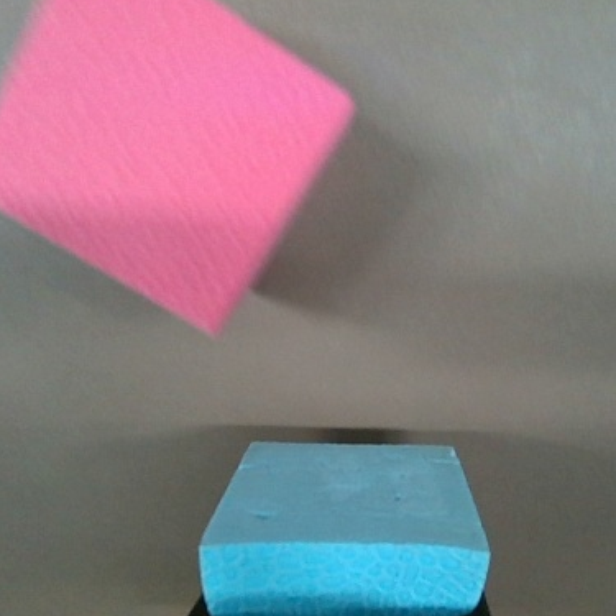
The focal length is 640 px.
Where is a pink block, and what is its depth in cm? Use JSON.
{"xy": [153, 137], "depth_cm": 12.5}
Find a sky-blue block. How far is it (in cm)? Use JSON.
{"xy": [342, 552], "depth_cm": 12.6}
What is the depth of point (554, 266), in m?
0.20
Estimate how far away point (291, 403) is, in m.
0.21
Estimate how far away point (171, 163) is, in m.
0.13
